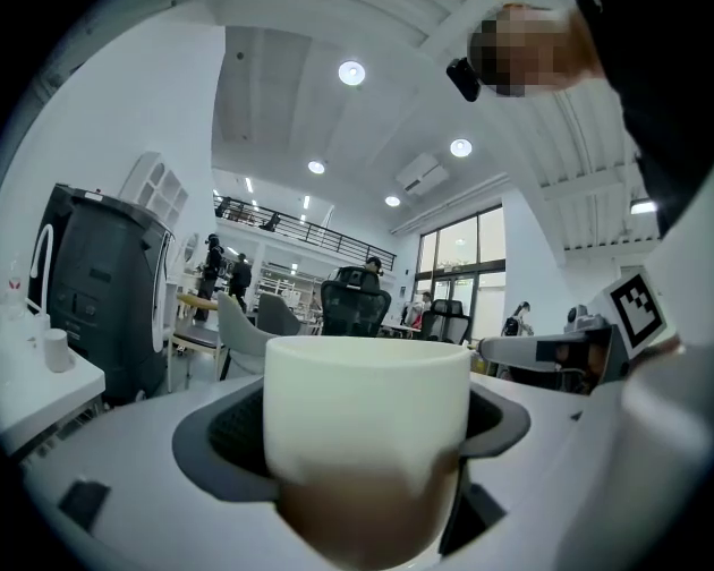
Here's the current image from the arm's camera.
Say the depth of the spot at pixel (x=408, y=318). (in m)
From the viewpoint of this photo, the spot at pixel (x=408, y=318) is 5.096 meters away.

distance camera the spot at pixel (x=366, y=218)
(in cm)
In this image, the depth of the spot at pixel (x=366, y=218) is roughly 654.1 centimeters.

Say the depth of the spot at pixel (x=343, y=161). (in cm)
Along the camera's viewing axis, the spot at pixel (x=343, y=161) is 496.9 centimeters out.

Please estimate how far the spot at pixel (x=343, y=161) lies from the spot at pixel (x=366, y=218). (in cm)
Measured point to point, the spot at pixel (x=343, y=161) and the spot at pixel (x=366, y=218) are 228.1 centimeters apart.

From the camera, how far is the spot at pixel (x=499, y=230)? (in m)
From where the picture was taken, the spot at pixel (x=499, y=230) is about 3.637 meters away.

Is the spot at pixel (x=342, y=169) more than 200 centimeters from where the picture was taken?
Yes.

